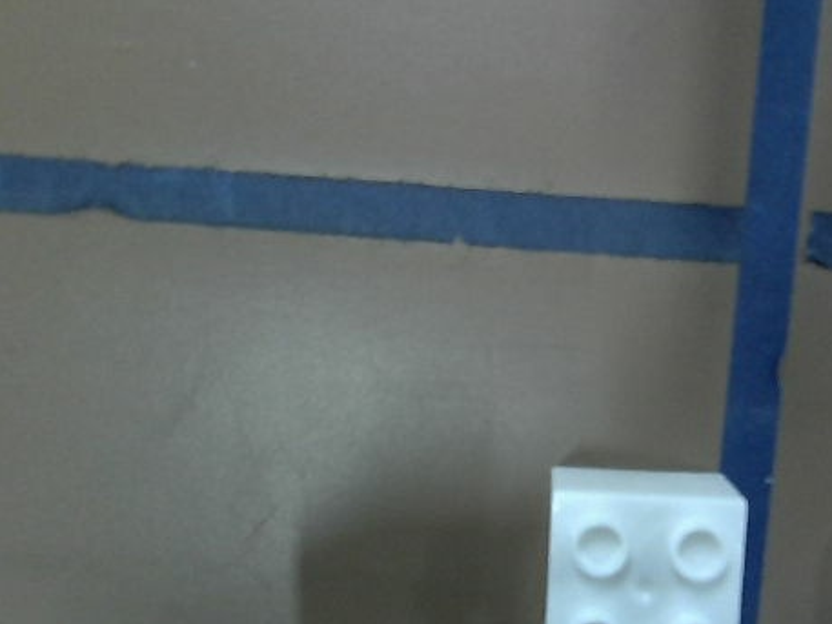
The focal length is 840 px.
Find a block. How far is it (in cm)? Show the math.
Position in the image: (645, 559)
Endpoints: (549, 572), (742, 581)
Size in the image = sqrt((742 - 549)^2 + (581 - 572)^2) = 193 px
Real size: about 3.3 cm
Distance from the camera = focal length * real size / size in the image = 840 * 3.3 / 193 = 14.4 cm
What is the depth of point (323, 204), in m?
0.153
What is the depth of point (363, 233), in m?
0.154
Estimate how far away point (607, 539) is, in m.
0.143
